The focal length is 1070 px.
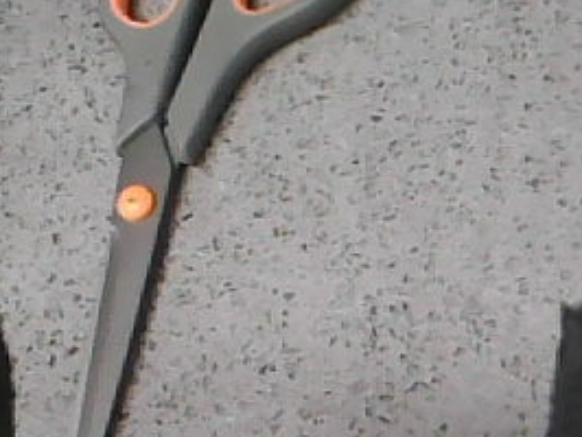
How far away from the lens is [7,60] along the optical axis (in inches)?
12.82

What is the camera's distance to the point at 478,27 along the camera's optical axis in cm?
29.4

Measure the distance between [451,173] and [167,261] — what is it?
78mm

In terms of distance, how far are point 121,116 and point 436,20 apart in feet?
0.305

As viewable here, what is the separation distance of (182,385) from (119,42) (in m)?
0.102

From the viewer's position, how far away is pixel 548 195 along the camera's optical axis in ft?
0.883

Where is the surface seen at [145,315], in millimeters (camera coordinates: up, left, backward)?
(-25, 37, -280)

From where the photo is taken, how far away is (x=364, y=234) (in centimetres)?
27.6

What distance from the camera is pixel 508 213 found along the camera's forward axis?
0.270 meters

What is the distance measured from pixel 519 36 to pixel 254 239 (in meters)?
0.091

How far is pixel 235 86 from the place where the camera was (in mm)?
301

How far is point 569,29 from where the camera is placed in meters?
0.287

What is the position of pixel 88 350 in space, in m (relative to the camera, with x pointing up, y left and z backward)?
(-0.033, 0.051, -0.278)

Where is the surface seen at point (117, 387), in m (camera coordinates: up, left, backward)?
(-0.041, 0.043, -0.270)

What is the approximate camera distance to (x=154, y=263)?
282 millimetres

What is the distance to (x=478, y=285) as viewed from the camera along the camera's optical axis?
0.264 metres

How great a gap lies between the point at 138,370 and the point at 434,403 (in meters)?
0.074

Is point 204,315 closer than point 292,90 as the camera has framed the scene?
Yes

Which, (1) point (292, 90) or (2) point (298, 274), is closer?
(2) point (298, 274)

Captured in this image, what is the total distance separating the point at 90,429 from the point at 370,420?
68 millimetres
